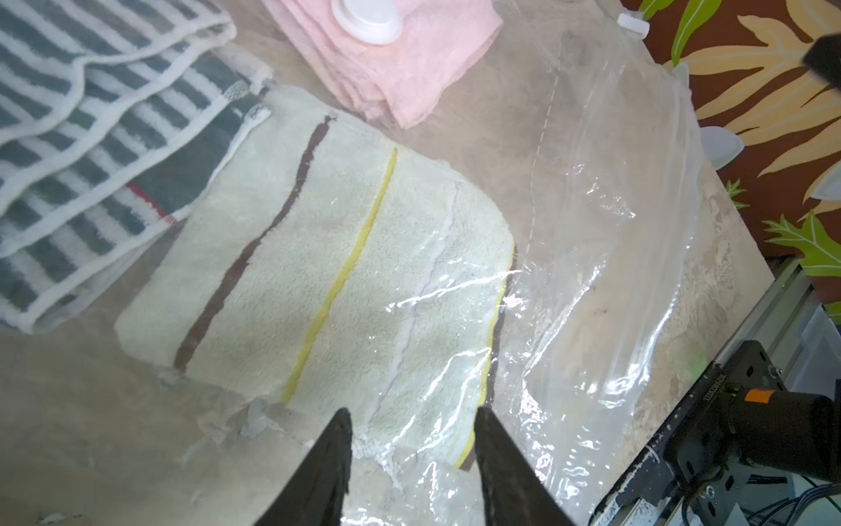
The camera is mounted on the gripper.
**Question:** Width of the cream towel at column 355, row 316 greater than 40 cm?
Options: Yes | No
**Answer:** No

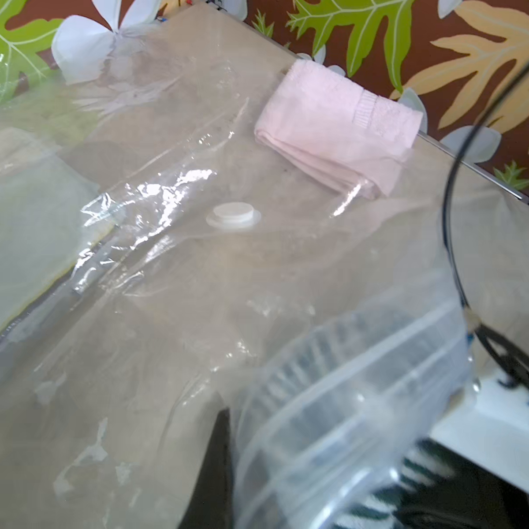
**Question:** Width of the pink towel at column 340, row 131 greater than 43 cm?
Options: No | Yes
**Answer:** No

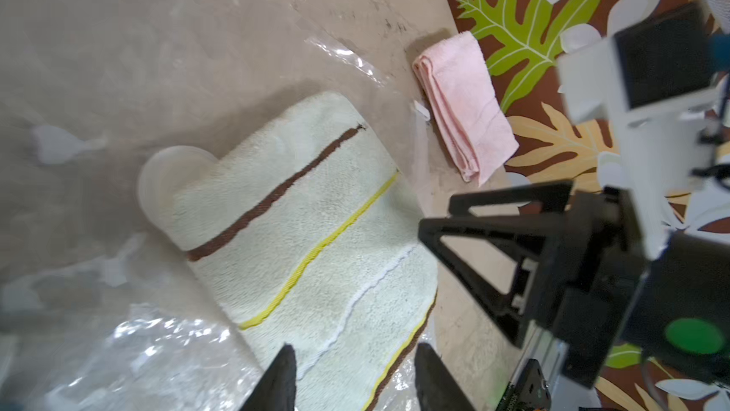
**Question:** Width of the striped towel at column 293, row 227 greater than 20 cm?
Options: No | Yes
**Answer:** No

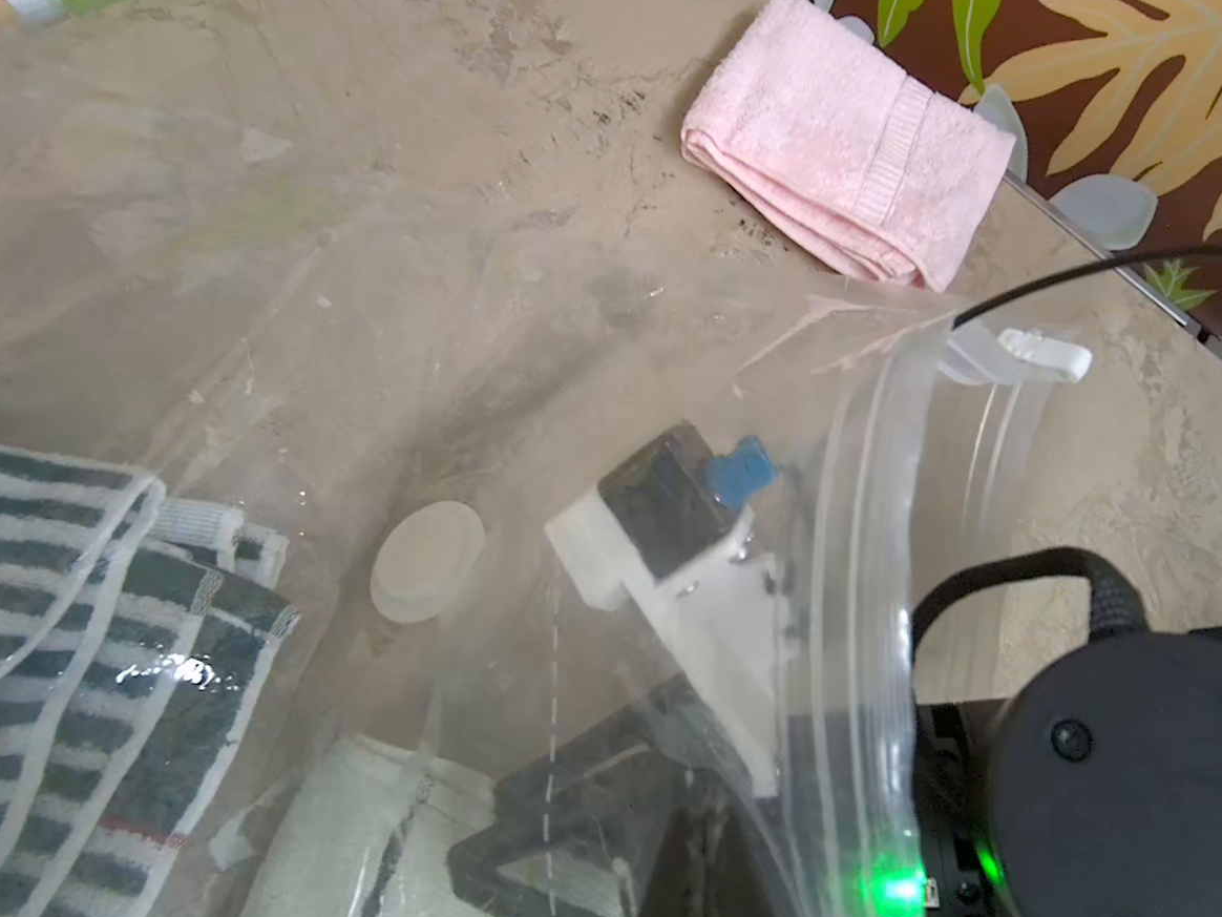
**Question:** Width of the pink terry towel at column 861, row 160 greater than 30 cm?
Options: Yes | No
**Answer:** No

